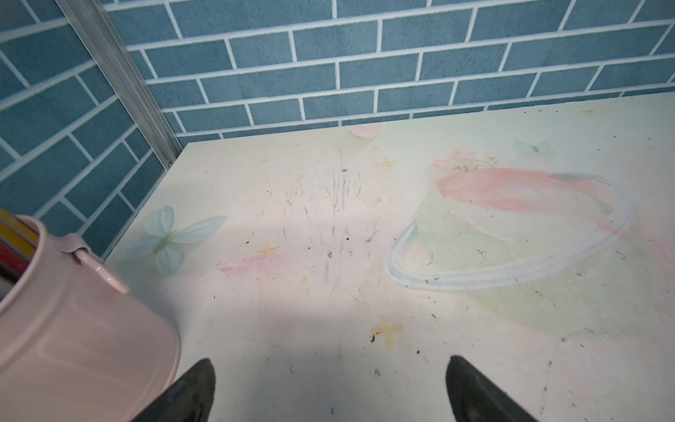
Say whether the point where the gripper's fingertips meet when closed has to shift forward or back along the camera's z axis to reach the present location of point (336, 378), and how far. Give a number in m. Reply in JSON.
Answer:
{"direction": "forward", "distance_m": 0.068}

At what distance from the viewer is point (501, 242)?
223mm

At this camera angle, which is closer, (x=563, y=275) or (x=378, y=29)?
(x=563, y=275)

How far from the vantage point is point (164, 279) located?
22.9 cm

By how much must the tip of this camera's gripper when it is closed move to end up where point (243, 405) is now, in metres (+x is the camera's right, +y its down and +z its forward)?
(-0.057, 0.060, 0.061)

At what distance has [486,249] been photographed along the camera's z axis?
218 mm

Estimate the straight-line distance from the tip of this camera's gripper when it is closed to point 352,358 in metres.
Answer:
0.09

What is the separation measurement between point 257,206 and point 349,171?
127 millimetres

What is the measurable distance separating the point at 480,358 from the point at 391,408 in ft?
0.23

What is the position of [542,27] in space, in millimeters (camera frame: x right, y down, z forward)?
(289, -253, 323)

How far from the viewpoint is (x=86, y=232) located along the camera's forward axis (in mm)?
314

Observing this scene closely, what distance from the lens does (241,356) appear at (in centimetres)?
17.7

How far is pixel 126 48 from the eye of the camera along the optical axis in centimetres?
33.3

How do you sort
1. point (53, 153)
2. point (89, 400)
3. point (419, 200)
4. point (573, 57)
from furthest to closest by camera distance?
point (573, 57) → point (53, 153) → point (419, 200) → point (89, 400)

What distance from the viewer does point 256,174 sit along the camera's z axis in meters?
0.34

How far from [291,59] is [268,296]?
322 mm

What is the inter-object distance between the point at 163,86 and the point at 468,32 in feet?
1.48

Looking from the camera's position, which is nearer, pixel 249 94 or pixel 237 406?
pixel 237 406

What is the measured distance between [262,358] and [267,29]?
0.37 meters

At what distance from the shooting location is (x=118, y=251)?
0.26 m

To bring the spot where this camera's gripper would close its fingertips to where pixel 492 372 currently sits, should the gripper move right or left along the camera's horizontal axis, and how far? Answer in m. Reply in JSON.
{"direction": "right", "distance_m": 0.108}

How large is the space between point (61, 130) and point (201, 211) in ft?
0.66

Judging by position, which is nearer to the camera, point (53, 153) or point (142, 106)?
point (53, 153)

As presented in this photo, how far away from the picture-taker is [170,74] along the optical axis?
358 millimetres

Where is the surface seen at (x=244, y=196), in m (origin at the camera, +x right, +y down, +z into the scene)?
(-0.109, -0.036, 0.302)

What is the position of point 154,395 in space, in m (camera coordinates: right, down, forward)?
(-0.125, 0.113, 0.168)

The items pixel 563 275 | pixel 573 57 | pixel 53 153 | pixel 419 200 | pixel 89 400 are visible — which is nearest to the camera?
pixel 89 400
